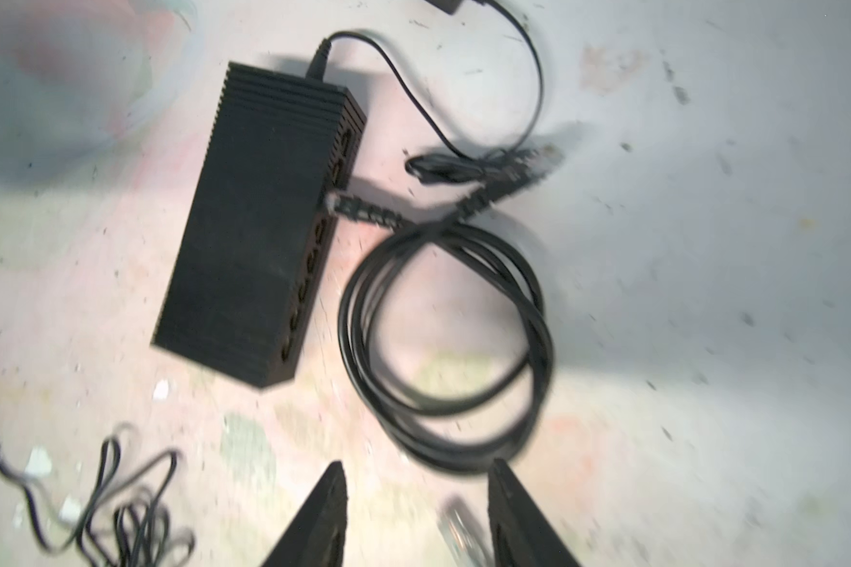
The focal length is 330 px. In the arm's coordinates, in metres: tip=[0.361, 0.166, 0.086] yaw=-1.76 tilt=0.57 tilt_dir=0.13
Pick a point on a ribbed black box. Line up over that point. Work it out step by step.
Ribbed black box: at (290, 123)
Spot straight below the gripper: (436, 407)
Gap right in the picture ≈ -0.068 m
Gap up in the picture ≈ 0.132 m
Picture right, in the arm's axes = (cos(yaw), sin(yaw)) = (cos(-1.76), sin(-1.76)) = (-0.188, -0.982)
Picture up, in the arm's axes = (-sin(yaw), cos(yaw)) = (0.982, -0.188)
Move = gap right × picture right + gap up × picture up = -0.068 × (-0.188, -0.982) + 0.132 × (0.982, -0.188) = (0.142, 0.042) m
Goal = tip + move = (0.361, 0.166) + (0.142, 0.042) = (0.503, 0.208) m
Length of the move = √(0.142² + 0.042²) = 0.148 m
Lined up to begin with (within 0.02 m)? 0.148 ≥ 0.02, so no
